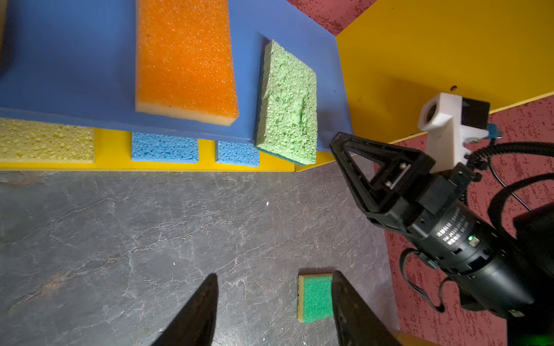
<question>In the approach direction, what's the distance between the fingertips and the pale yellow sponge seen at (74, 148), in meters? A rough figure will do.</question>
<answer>0.12 m</answer>
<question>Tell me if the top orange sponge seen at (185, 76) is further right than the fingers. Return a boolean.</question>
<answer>false</answer>
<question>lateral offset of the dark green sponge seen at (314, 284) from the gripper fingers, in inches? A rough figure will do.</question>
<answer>3 in to the right</answer>
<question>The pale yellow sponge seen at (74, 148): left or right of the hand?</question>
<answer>left</answer>
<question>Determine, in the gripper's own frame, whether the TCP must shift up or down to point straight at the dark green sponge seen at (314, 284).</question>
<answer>down</answer>
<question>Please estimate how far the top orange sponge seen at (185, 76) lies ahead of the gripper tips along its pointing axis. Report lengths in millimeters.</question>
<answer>93 mm</answer>
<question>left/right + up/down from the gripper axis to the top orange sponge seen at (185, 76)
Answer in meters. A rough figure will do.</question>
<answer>0.07 m to the left, 0.08 m up</answer>
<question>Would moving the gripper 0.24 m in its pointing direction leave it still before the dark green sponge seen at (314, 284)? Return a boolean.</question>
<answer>false</answer>
